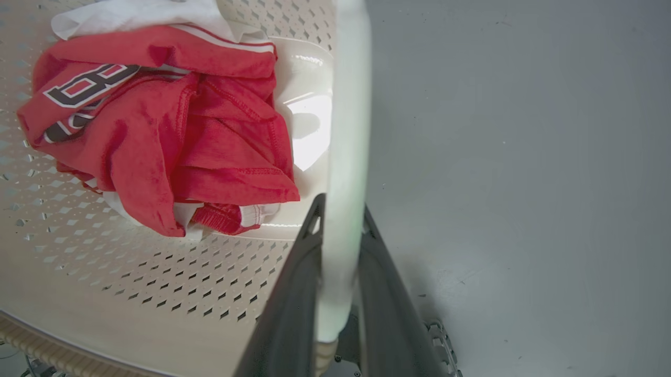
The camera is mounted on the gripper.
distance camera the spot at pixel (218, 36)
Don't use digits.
twenty-two centimetres

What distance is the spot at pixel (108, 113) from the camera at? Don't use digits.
twenty-one centimetres

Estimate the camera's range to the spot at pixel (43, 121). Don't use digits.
nineteen centimetres

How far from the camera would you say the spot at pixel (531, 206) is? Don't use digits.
thirty-four centimetres

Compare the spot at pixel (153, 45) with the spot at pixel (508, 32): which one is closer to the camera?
the spot at pixel (153, 45)

